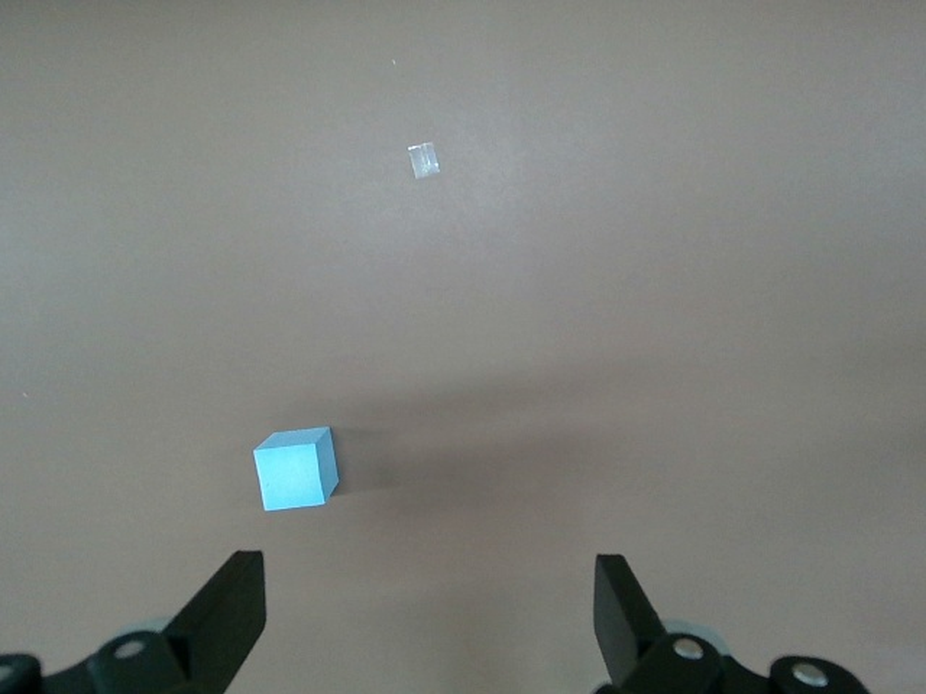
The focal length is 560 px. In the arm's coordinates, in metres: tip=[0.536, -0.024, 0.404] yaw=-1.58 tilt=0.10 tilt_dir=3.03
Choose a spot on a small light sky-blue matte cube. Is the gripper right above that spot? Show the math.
Small light sky-blue matte cube: at (297, 470)
Where the gripper would land: (461, 340)
Error right in the picture ≈ -0.157 m
Error up in the picture ≈ -0.110 m
Picture right, in the arm's axes = (cos(yaw), sin(yaw)) = (cos(-1.58), sin(-1.58)) = (-0.009, -1.000)
Picture up, in the arm's axes = (-sin(yaw), cos(yaw)) = (1.000, -0.009)
Move = error right × picture right + error up × picture up = -0.157 × (-0.009, -1.000) + (-0.110) × (1.000, -0.009) = (-0.109, 0.158) m
Target = tip + move = (0.536, -0.024) + (-0.109, 0.158) = (0.427, 0.134) m
Distance to move = √((-0.109)² + 0.158²) = 0.192 m
Lined up (within 0.02 m)? 0.192 ≥ 0.02, so no
